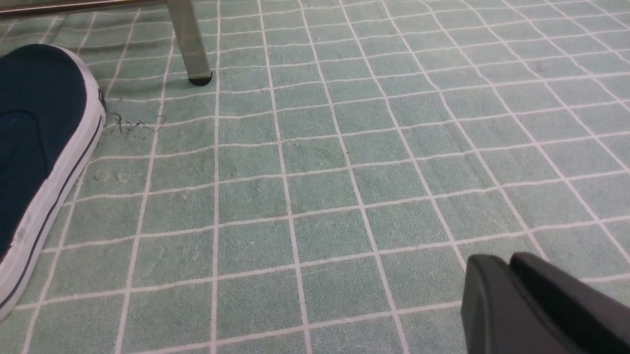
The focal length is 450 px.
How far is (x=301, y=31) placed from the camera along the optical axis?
460 mm

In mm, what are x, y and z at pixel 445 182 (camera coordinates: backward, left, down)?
(-299, -87, 1)

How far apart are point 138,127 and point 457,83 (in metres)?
0.267

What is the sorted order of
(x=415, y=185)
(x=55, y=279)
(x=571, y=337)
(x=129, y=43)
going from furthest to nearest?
1. (x=129, y=43)
2. (x=415, y=185)
3. (x=55, y=279)
4. (x=571, y=337)

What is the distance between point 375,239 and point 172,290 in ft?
0.396

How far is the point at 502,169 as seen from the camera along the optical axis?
1.001ft

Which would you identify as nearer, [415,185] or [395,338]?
[395,338]

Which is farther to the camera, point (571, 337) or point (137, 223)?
point (137, 223)

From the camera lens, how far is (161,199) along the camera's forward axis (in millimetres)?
300

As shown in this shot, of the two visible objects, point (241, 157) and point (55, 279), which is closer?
point (55, 279)

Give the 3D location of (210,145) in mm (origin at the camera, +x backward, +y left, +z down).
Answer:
(-338, 79, -27)

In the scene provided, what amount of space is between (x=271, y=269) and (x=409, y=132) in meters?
0.154

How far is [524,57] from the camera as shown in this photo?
405 mm

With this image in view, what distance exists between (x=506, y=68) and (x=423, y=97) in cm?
8.7

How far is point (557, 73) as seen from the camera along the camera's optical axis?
15.08 inches

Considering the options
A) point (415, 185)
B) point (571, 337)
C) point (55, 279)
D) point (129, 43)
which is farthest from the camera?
point (129, 43)

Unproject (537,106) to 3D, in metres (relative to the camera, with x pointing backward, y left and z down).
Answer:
(-0.352, -0.175, -0.058)

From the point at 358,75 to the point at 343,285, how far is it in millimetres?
214

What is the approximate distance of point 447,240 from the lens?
0.265 m

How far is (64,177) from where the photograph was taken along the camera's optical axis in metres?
0.300

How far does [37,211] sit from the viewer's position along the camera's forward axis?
0.269 meters

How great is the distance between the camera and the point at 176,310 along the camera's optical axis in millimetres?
241

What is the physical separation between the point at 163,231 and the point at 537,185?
0.243 meters
